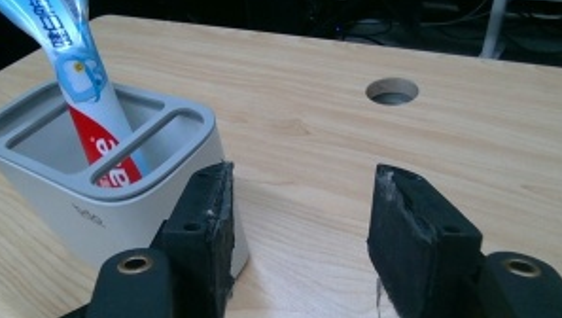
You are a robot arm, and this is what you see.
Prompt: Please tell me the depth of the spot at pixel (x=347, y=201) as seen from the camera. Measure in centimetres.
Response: 31 centimetres

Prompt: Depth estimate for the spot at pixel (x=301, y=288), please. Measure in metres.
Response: 0.25 metres

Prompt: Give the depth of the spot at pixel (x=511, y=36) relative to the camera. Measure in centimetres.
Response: 182 centimetres

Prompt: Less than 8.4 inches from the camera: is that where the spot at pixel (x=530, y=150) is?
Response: No

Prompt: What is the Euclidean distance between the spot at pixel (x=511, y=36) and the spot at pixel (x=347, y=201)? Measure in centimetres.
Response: 187 centimetres

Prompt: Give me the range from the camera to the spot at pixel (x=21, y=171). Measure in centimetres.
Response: 21 centimetres

